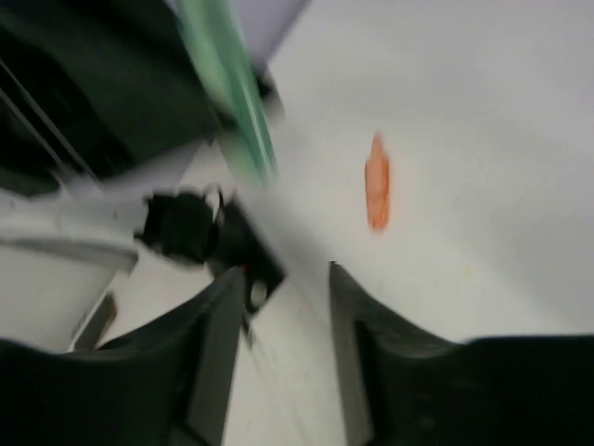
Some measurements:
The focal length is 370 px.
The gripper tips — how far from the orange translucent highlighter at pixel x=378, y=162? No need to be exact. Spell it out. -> twenty-nine centimetres
